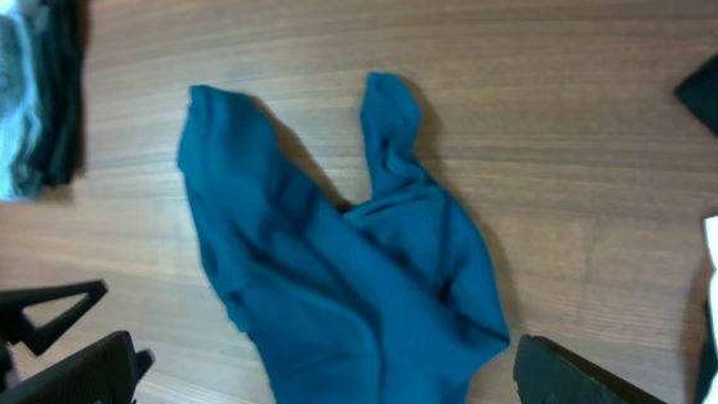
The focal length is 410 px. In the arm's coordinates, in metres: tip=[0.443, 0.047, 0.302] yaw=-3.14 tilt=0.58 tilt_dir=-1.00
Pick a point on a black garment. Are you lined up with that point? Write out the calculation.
Black garment: pixel (709, 91)
Spot straight below the gripper: (441, 258)
Offset right in the picture ≈ 0.200 m
Offset up in the picture ≈ 0.134 m
Picture right, in the arm's axes = (cos(yaw), sin(yaw)) = (cos(-3.14), sin(-3.14)) = (-1.000, -0.002)
Picture up, in the arm's axes = (-sin(yaw), cos(yaw)) = (0.002, -1.000)
Move = offset right × picture right + offset up × picture up = 0.200 × (-1.000, -0.002) + 0.134 × (0.002, -1.000) = (-0.200, -0.134) m
Target = tip + move = (0.443, 0.047) + (-0.200, -0.134) = (0.243, -0.087) m
Distance to move = √((-0.200)² + (-0.134)²) = 0.241 m
Lined up (within 0.02 m)? 0.241 ≥ 0.02, so no
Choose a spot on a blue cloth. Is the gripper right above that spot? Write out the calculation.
Blue cloth: pixel (356, 288)
Spot straight below the gripper: (441, 258)
Offset right in the picture ≈ -0.076 m
Offset up in the picture ≈ -0.030 m
Picture right, in the arm's axes = (cos(yaw), sin(yaw)) = (cos(-3.14), sin(-3.14)) = (-1.000, -0.002)
Picture up, in the arm's axes = (-sin(yaw), cos(yaw)) = (0.002, -1.000)
Move = offset right × picture right + offset up × picture up = -0.076 × (-1.000, -0.002) + (-0.030) × (0.002, -1.000) = (0.076, 0.030) m
Target = tip + move = (0.443, 0.047) + (0.076, 0.030) = (0.519, 0.077) m
Distance to move = √(0.076² + 0.030²) = 0.082 m
Lined up (within 0.02 m)? 0.082 ≥ 0.02, so no
